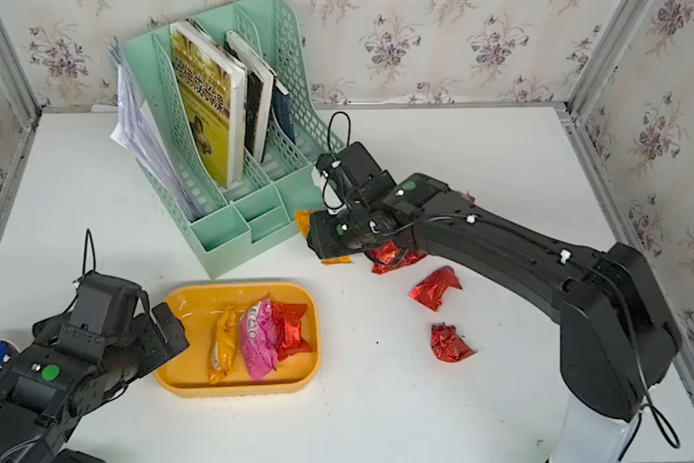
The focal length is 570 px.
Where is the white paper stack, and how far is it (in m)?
(133, 129), 0.796 m
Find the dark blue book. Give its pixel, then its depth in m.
(284, 115), 1.058 m
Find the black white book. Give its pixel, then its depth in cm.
(258, 77), 98.3 cm
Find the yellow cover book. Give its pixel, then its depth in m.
(214, 84), 0.946 m
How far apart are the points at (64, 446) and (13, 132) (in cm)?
84.5
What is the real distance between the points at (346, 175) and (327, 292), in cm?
31.8
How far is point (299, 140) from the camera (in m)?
1.187
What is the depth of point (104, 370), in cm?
58.0
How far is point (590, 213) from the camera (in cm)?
109.2
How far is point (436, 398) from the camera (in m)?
0.853
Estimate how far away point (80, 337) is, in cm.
58.8
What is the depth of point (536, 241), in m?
0.541
